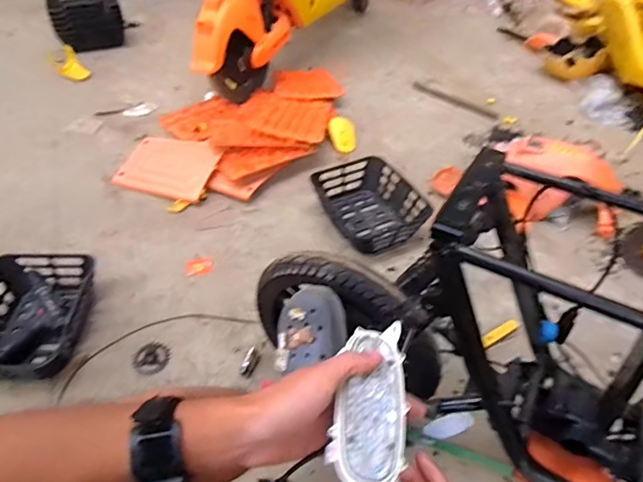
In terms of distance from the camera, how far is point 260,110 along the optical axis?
1.677m

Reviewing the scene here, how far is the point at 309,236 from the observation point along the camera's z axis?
1.410 meters

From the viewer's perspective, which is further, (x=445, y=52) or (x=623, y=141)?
(x=445, y=52)

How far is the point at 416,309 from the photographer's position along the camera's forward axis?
599 mm

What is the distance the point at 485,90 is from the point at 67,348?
186.9 cm

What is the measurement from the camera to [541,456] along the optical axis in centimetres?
74.6

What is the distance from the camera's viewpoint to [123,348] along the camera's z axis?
110.7 centimetres

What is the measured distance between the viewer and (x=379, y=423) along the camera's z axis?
1.159 feet

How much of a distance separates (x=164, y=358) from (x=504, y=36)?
2375 mm

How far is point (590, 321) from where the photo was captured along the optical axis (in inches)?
36.25

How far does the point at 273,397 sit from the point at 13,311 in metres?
1.093

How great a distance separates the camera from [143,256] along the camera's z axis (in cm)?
131.8

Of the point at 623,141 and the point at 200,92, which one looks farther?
the point at 200,92

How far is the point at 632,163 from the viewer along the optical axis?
171.6 cm

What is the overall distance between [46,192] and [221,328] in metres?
0.777

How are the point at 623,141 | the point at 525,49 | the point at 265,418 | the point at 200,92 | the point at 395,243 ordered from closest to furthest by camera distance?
the point at 265,418 < the point at 395,243 < the point at 623,141 < the point at 200,92 < the point at 525,49

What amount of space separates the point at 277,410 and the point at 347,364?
64 mm

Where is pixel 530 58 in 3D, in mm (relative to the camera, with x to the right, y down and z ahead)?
(1019, -892, 2273)

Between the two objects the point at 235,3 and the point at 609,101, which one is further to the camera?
the point at 609,101

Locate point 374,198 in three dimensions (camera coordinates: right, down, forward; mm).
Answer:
(172, -139, 1498)

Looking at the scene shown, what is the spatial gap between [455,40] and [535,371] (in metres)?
2.167

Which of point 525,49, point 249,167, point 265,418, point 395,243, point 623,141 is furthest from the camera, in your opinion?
point 525,49

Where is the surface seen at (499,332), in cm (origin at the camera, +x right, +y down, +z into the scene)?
(43.5, 22.4, 114.3)
